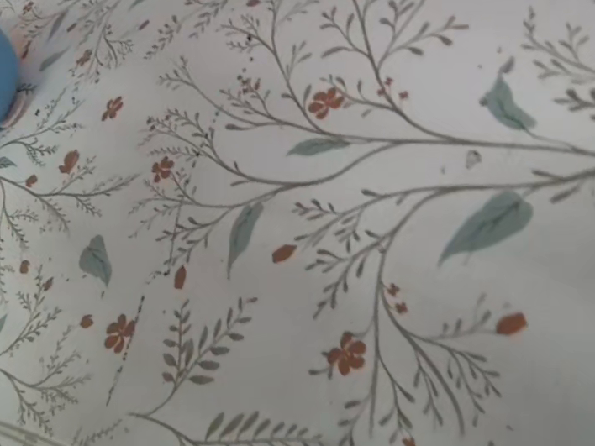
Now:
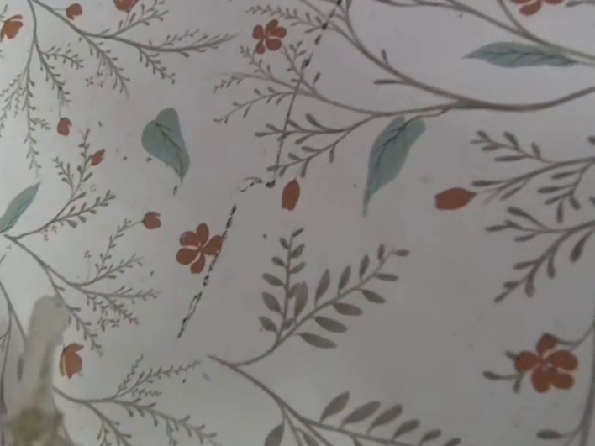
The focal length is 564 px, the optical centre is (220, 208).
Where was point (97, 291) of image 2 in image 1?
[48, 386]
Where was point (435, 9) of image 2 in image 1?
[266, 127]
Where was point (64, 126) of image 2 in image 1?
[24, 267]
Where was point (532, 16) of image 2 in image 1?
[323, 118]
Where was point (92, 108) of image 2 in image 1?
[44, 248]
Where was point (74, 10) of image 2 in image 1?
[31, 180]
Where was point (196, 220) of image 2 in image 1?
[117, 313]
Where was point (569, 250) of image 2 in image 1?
[355, 270]
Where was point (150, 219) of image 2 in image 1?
[85, 321]
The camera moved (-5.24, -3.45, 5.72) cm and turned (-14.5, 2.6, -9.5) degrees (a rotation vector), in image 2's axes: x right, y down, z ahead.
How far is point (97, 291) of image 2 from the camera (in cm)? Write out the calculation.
Match in image 1: (48, 386)
Lens distortion: small, but non-square pixels can throw off triangulation
Estimated depth ≈ 21.2 cm
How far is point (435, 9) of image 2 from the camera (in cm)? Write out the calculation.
Match in image 1: (266, 127)
Lens distortion: small, but non-square pixels can throw off triangulation
Estimated depth ≈ 19.2 cm
